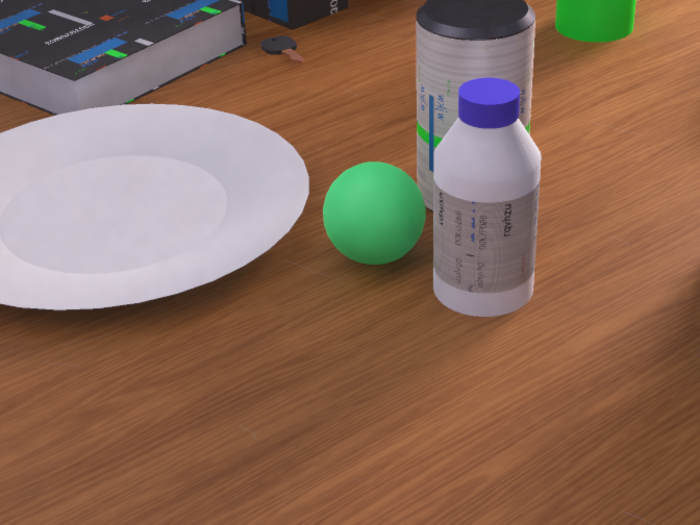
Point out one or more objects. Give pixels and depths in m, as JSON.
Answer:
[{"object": "ball", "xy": [374, 213], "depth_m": 0.649}, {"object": "bottle", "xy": [485, 203], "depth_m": 0.604}, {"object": "plate", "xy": [106, 206], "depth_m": 0.742}, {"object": "key", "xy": [281, 48], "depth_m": 0.928}]

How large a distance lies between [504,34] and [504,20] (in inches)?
0.47

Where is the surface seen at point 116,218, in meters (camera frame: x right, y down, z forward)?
(-0.139, -0.026, 0.730)

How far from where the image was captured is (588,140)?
799 millimetres

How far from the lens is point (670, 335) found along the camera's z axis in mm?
623

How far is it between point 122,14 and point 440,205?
392 mm

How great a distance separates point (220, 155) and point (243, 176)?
0.03 meters

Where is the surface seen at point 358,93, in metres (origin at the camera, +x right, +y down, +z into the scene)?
(0.006, -0.120, 0.868)

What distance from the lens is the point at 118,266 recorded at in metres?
0.69

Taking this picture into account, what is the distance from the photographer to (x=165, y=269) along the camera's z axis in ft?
2.21

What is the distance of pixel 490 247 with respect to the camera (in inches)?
24.33

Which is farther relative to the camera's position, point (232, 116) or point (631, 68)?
point (631, 68)

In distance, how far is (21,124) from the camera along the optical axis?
0.84 meters

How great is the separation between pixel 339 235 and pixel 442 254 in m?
0.06

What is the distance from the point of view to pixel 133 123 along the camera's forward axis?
2.669 feet

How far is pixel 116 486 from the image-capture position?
54.7 centimetres

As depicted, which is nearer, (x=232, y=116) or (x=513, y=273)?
(x=513, y=273)
